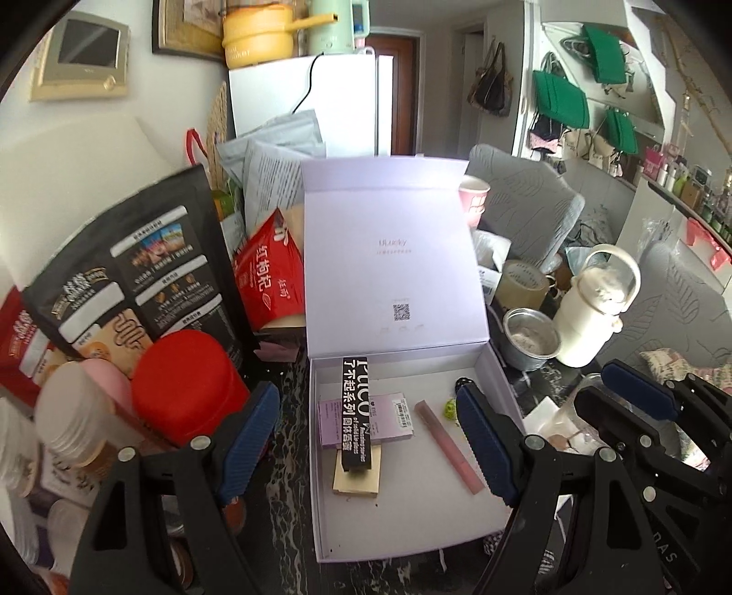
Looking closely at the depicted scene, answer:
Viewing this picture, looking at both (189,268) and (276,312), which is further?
(276,312)

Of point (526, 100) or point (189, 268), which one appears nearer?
point (189, 268)

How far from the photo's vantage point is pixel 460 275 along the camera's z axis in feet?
1.122

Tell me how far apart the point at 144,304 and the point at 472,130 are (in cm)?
275.3

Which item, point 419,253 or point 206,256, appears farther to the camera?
point 419,253

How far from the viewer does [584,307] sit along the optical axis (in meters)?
0.296

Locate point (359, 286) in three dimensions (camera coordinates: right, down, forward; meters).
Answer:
(-0.006, -0.027, 0.330)

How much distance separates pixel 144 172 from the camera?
31.8 centimetres

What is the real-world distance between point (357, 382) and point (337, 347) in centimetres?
5.8

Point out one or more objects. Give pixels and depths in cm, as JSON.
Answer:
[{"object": "black carton", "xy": [355, 412], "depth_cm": 24.7}, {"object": "open lavender box", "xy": [403, 527], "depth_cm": 22.1}]

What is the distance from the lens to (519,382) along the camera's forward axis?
13.63 inches

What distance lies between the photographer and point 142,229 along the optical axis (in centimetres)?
19.0

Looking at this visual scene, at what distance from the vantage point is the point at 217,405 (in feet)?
0.625

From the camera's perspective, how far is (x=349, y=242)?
341 millimetres

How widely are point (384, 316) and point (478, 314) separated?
12.1cm

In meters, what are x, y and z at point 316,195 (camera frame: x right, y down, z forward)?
(-0.065, -0.155, 0.354)

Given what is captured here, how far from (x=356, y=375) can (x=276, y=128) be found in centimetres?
41.1

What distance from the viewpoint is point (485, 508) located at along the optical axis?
0.227 m
